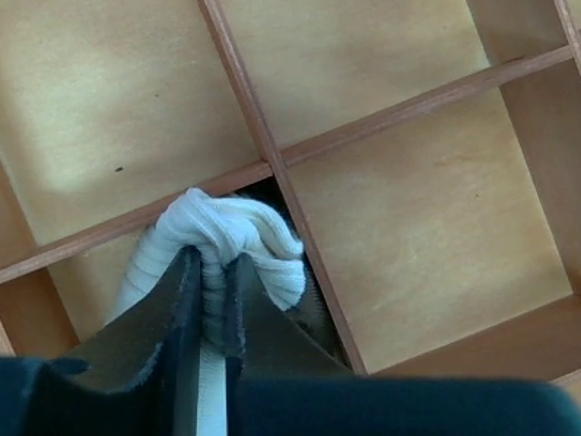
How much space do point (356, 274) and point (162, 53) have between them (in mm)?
101

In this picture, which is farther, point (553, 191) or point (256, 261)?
point (553, 191)

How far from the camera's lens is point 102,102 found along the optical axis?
18.5 centimetres

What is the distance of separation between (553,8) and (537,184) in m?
0.066

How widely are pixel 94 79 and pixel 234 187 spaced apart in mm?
67

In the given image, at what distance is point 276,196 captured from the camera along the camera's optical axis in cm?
16.7

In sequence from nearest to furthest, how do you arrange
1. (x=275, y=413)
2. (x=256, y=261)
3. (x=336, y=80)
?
(x=275, y=413)
(x=256, y=261)
(x=336, y=80)

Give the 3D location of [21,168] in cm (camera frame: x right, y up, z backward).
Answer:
(-9.1, 1.7, -18.6)

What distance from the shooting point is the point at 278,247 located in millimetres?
149

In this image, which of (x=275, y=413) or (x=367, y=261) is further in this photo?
(x=367, y=261)

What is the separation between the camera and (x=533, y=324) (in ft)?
0.683

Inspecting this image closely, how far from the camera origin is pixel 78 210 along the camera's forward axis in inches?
7.48

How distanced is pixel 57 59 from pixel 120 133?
3.2 cm

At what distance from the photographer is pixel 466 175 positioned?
8.10 inches

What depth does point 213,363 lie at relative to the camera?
14.5 centimetres

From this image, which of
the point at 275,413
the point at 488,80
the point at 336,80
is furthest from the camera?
the point at 336,80

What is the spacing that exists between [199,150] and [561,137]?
0.116 m

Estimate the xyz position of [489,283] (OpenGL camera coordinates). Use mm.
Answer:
(71, -23, -213)

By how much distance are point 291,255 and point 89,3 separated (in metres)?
0.108

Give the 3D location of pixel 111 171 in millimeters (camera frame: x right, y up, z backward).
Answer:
(-61, 16, -190)

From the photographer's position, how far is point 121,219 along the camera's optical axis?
0.163m

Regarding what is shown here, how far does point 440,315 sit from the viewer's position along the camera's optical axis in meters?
0.212
